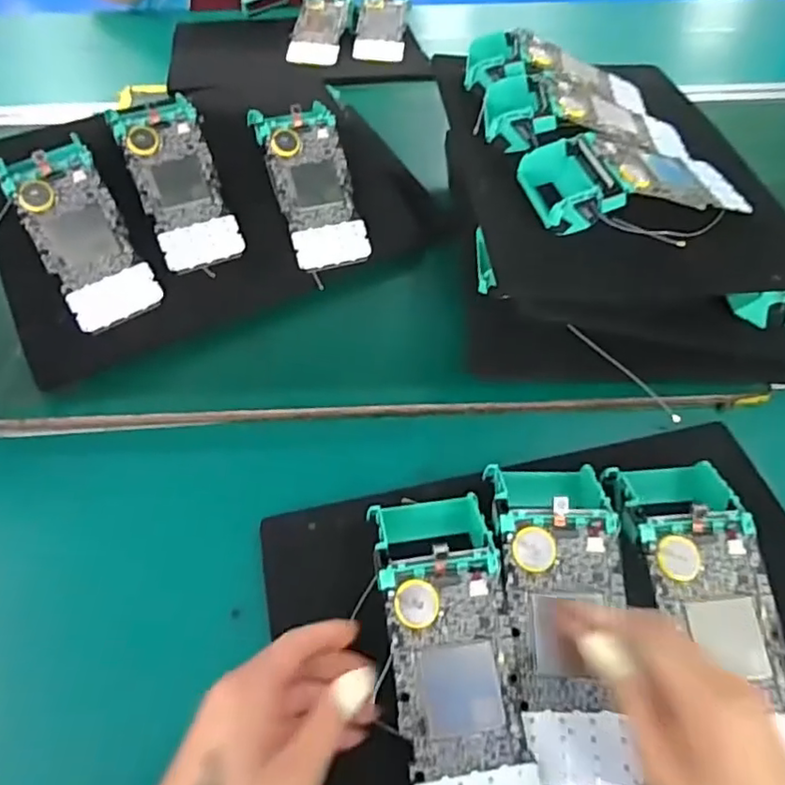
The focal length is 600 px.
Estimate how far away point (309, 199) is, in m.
0.527
